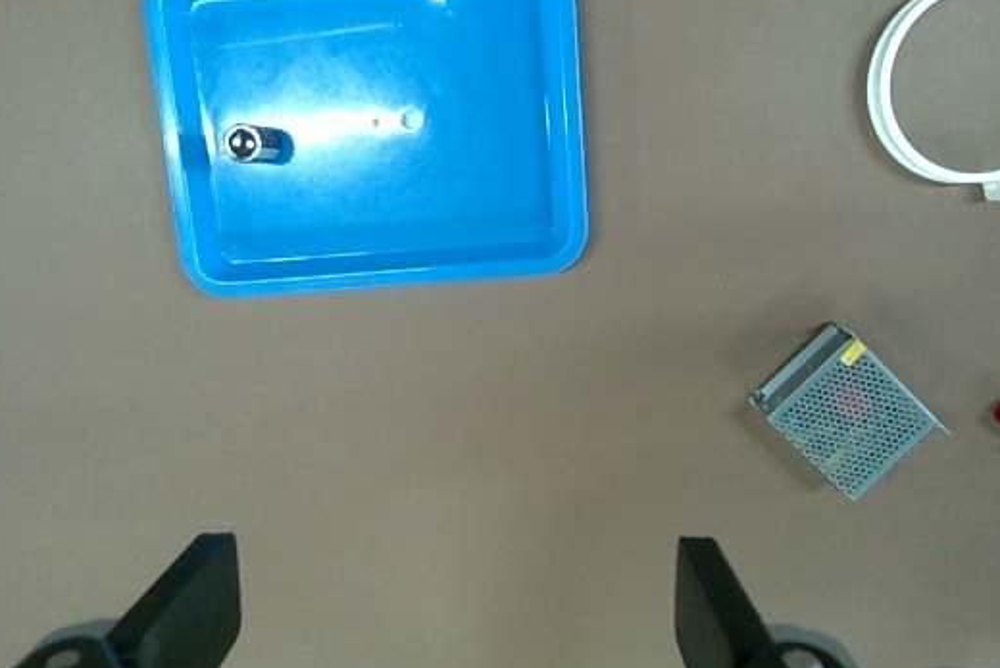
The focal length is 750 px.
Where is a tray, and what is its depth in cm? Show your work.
Position in the image: (406, 66)
Edge pixels: (164, 132), (579, 97)
Apparent size = √((579 - 164)² + (132 - 97)²) = 416 px
Physical size ≈ 33.2 cm
Distance = focal length × physical size / apparent size = 750 × 33.2 / 416 = 59.9 cm
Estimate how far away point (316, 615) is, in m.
0.696
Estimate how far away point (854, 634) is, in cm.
69.8
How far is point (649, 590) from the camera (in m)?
0.690
